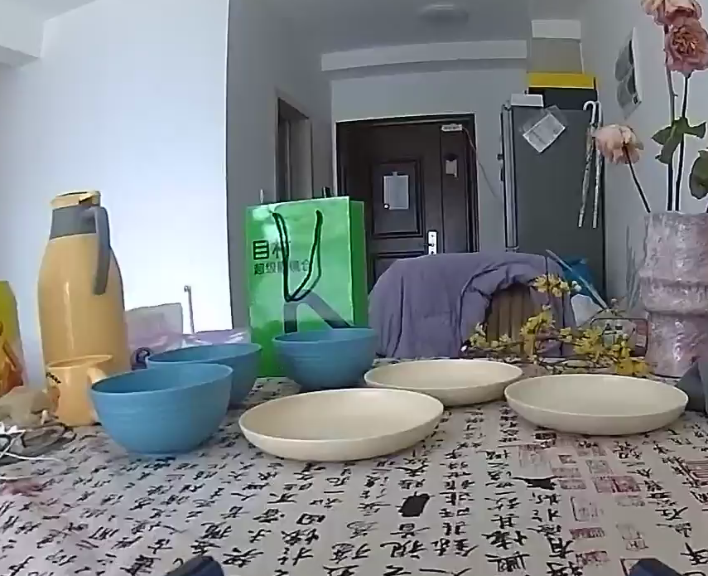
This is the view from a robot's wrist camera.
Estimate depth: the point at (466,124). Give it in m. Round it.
5.0 meters

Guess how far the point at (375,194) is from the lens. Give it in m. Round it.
5.2 meters

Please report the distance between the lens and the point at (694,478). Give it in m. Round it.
0.4 meters

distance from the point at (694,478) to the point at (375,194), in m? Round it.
4.9 meters

